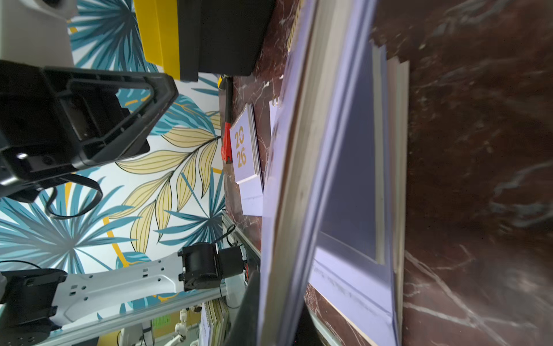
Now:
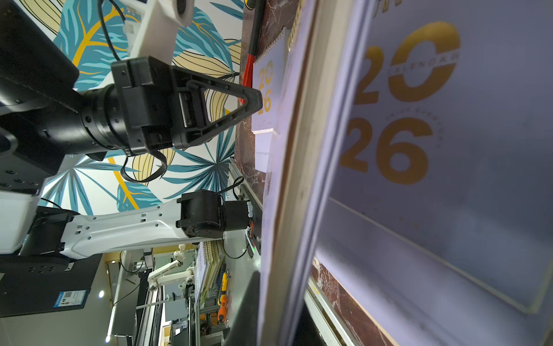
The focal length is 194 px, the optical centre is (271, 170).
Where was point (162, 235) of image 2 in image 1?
[164, 289]
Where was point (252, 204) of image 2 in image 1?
[244, 248]
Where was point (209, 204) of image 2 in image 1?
[206, 256]
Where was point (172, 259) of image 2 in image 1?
[173, 336]
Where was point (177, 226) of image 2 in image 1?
[180, 279]
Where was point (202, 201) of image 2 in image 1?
[199, 254]
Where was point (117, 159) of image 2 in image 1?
[116, 232]
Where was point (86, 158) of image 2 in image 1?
[86, 236]
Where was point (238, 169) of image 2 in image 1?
[229, 218]
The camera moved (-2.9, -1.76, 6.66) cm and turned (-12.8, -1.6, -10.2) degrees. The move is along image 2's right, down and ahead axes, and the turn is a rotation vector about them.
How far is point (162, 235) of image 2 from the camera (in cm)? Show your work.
Same point in image 1: (164, 289)
Lens distortion: small, but non-square pixels can throw off triangulation
Depth ≈ 37.1 cm
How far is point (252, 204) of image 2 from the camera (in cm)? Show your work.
Same point in image 1: (244, 248)
Lens distortion: small, but non-square pixels can throw off triangulation
Depth ≈ 44.2 cm
